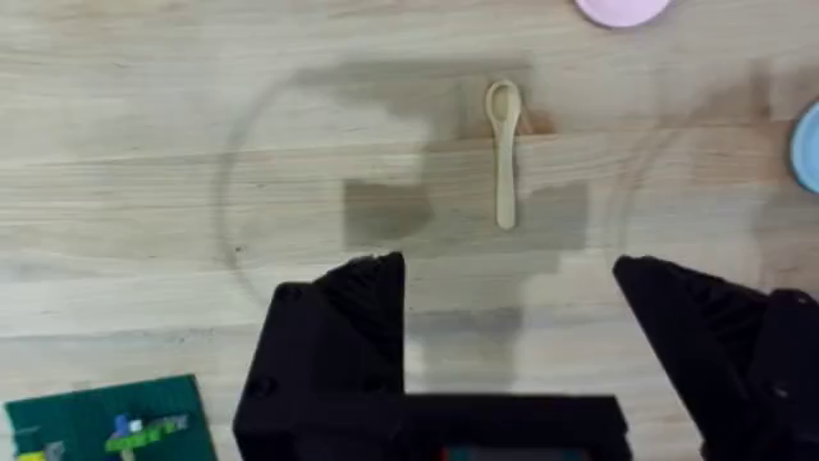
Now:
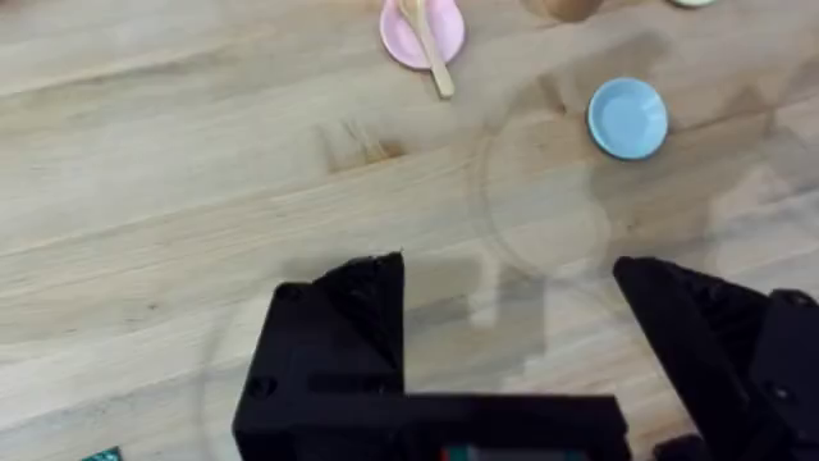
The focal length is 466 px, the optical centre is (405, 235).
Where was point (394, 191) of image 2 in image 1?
[527, 175]
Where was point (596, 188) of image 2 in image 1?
[763, 220]
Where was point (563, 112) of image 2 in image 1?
[766, 116]
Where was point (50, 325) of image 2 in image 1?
[132, 247]
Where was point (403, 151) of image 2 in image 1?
[551, 129]
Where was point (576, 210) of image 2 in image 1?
[729, 240]
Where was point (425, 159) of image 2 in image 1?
[574, 144]
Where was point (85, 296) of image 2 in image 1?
[168, 224]
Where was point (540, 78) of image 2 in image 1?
[753, 67]
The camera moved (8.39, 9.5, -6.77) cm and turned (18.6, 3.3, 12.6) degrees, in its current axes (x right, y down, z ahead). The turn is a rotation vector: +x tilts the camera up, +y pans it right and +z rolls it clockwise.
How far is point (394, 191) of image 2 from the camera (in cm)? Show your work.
In image 1: (527, 175)
Lens distortion: small
Corrected for the turn = (527, 175) rotated by (-18.6, -3.3, -12.6) degrees = (500, 304)
Parallax in y = 304 - 191 = 113 px
Pixels from centre = 304 - 235 = 69 px
Depth = (focal length * move down - pixels from centre * move ahead) / parallax = (466 * 9.5 - 69 * (-6.77)) / 113 = (4427 - (-467.13)) / 113 = 4894.13 / 113 = 43.3 cm
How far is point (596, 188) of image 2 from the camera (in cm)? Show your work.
In image 1: (763, 220)
Lens distortion: small
Corrected for the turn = (763, 220) rotated by (-18.6, -3.3, -12.6) degrees = (732, 296)
Parallax in x = 732 - 596 = 136 px
Pixels from centre = 732 - 405 = 327 px
Depth = (focal length * move right - pixels from centre * move ahead) / parallax = (466 * 8.39 - 327 * (-6.77)) / 136 = (3909.74 - (-2213.79)) / 136 = 6123.53 / 136 = 45.0 cm
